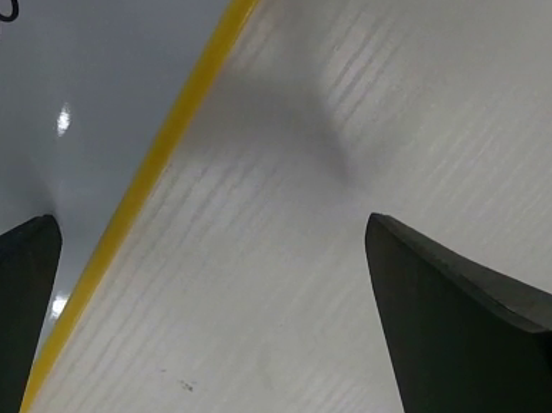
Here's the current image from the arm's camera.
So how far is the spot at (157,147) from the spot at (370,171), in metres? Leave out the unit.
0.062
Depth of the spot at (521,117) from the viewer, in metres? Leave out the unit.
0.166
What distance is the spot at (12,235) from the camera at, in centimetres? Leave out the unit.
12.0
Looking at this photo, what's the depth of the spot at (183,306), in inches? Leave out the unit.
7.1
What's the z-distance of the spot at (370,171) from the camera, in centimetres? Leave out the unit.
16.6
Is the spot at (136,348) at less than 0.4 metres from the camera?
Yes
